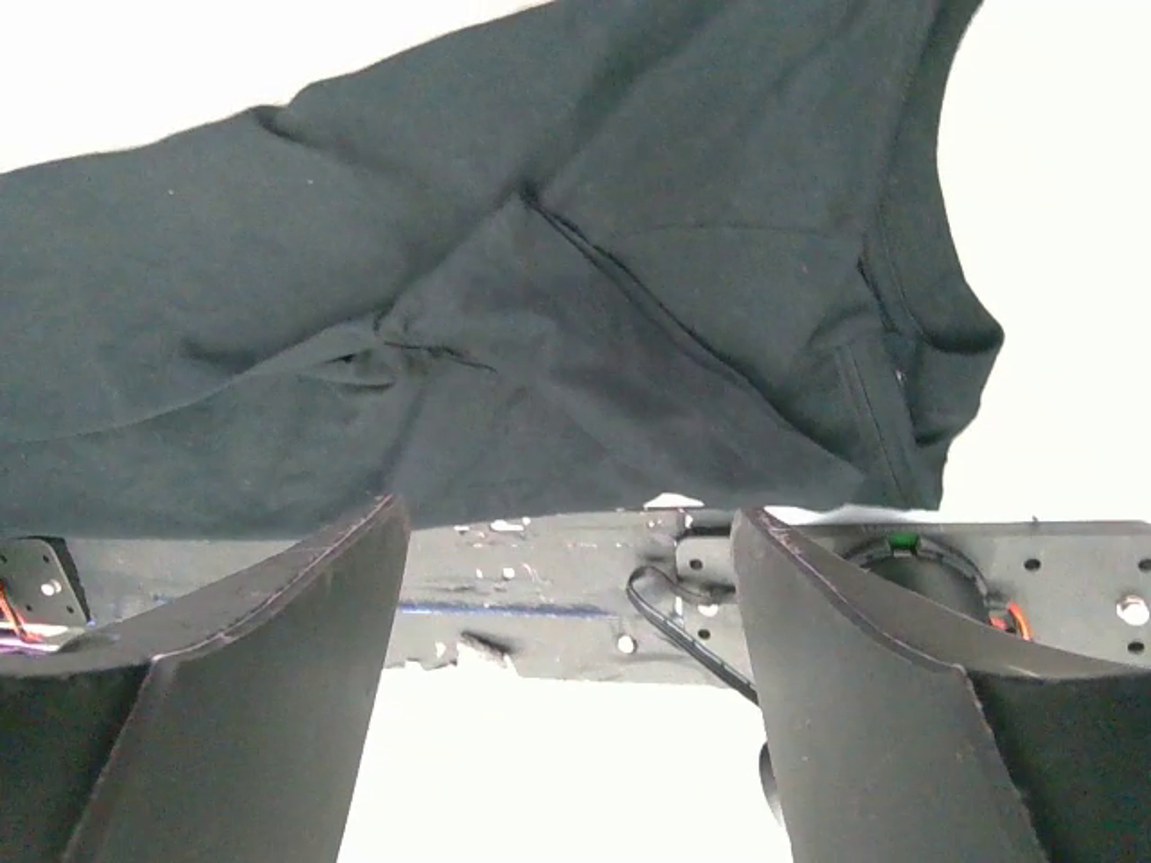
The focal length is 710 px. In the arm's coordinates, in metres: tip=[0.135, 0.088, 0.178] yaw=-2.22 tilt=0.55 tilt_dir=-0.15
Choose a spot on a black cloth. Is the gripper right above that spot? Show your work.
Black cloth: pixel (581, 256)
Spot straight below the gripper: (674, 338)
Error right in the image ≈ -0.039 m
Error up in the image ≈ 0.030 m
Image right, in the arm's axes = (cos(yaw), sin(yaw)) = (cos(-2.22), sin(-2.22)) = (-0.605, -0.797)
Image up, in the arm's axes = (-sin(yaw), cos(yaw)) = (0.797, -0.605)
Move = error right · image right + error up · image up = -0.039 · (-0.605, -0.797) + 0.030 · (0.797, -0.605) = (0.048, 0.013) m
New position = tip + move = (0.135, 0.088) + (0.048, 0.013) = (0.183, 0.101) m
Length of the move = √(0.048² + 0.013²) = 0.050 m
Lined up (within 0.02 m)? 0.050 ≥ 0.02, so no
